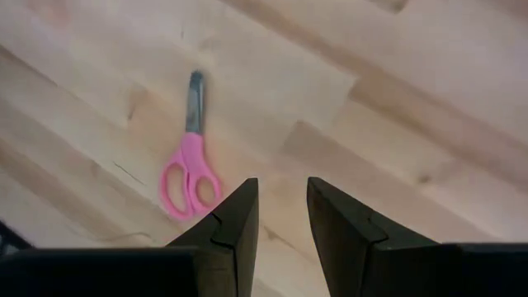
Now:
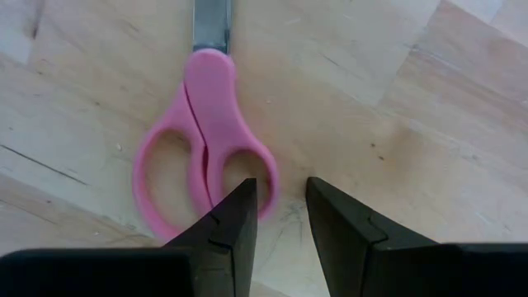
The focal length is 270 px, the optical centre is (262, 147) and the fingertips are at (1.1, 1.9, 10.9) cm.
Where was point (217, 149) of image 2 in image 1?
[193, 175]
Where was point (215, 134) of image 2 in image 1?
[192, 169]
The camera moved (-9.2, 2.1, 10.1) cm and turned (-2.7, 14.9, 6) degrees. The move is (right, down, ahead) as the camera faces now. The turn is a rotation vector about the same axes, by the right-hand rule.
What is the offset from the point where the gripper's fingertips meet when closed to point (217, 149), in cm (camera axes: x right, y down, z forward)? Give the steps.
Match in image 1: (193, 175)
Lens distortion: small
Corrected for the turn = (193, 175) rotated by (2.7, -14.9, -6) degrees = (115, 176)
Parallax in x = 115 - 217 = -102 px
Pixels from centre = 115 - 262 = -147 px
Depth = (focal length × move right - pixels from centre × move ahead) / parallax = (270 × (-9.2) - (-147) × 10.1) / (-102) = (-2484 - (-1484.7)) / (-102) = -999.3 / (-102) = 9.8 cm
Right of the camera = (x - centre x) × depth / focal length = (217 - 262) × 9.8 / 270 = -1.6 cm
Down from the camera = (y - centre y) × depth / focal length = (149 - 147) × 9.8 / 270 = 0.1 cm
From the fingertips = (right, down, depth) - fingertips = (-1.6, 0.1, 9.8) - (1.1, 1.9, 10.9) = (-2.7, -1.8, -1.1) cm
Between the fingers? no
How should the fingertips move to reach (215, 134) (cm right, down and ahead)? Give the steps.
Match in image 1: (192, 169)
Lens distortion: small
Corrected for the turn = (192, 169) rotated by (2.7, -14.9, -6) degrees = (113, 170)
Parallax in x = 113 - 215 = -102 px
Pixels from centre = 113 - 262 = -149 px
Depth = (focal length × move right - pixels from centre × move ahead) / parallax = (270 × (-9.2) - (-149) × 10.1) / (-102) = (-2484 - (-1504.9)) / (-102) = -979.1 / (-102) = 9.6 cm
Right of the camera = (x - centre x) × depth / focal length = (215 - 262) × 9.6 / 270 = -1.7 cm
Down from the camera = (y - centre y) × depth / focal length = (134 - 147) × 9.6 / 270 = -0.5 cm
From the fingertips = (right, down, depth) - fingertips = (-1.7, -0.5, 9.6) - (1.1, 1.9, 10.9) = (-2.8, -2.4, -1.3) cm
Between the fingers? no
